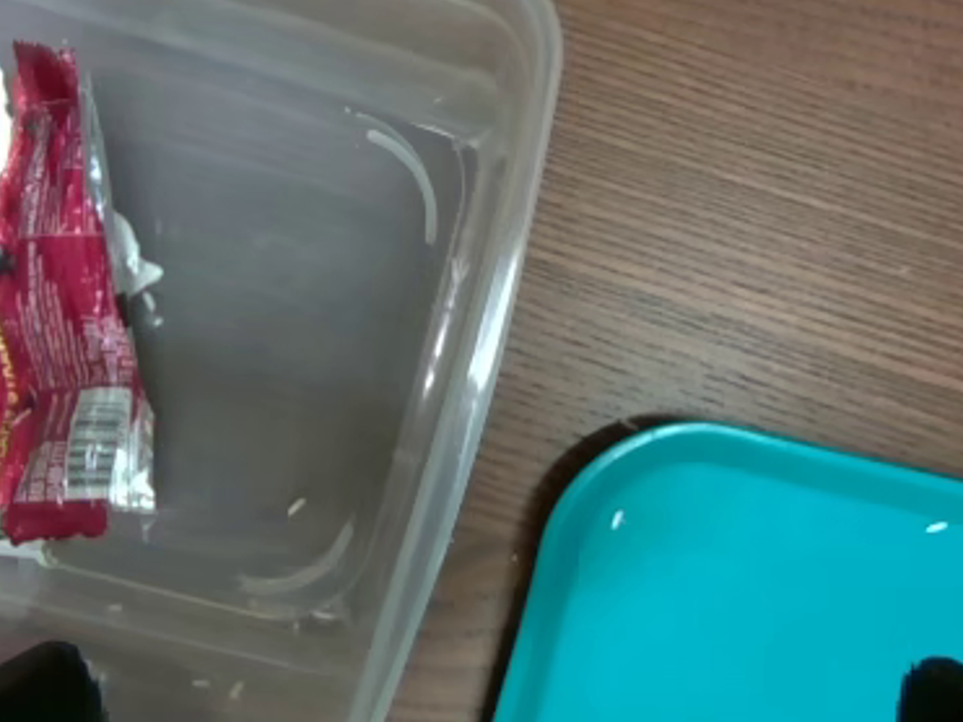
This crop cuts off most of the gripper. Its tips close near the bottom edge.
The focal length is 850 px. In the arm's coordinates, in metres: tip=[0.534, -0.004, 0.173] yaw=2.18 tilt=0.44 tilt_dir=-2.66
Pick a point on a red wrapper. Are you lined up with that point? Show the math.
Red wrapper: pixel (19, 424)
Going straight down, the gripper lands at: (461, 485)
Error right in the picture ~ -0.119 m
Error up in the picture ~ 0.021 m
Picture right, in the arm's axes = (cos(yaw), sin(yaw)) = (cos(2.18), sin(2.18)) = (-0.572, 0.820)
Picture up, in the arm's axes = (-sin(yaw), cos(yaw)) = (-0.820, -0.572)
Move = error right * picture right + error up * picture up = -0.119 * (-0.572, 0.820) + 0.021 * (-0.820, -0.572) = (0.051, -0.110) m
New position = tip + move = (0.534, -0.004) + (0.051, -0.110) = (0.585, -0.114) m
Distance to move = sqrt(0.051**2 + (-0.110)**2) = 0.121 m
Lined up (within 0.02 m)? 0.121 >= 0.02, so no
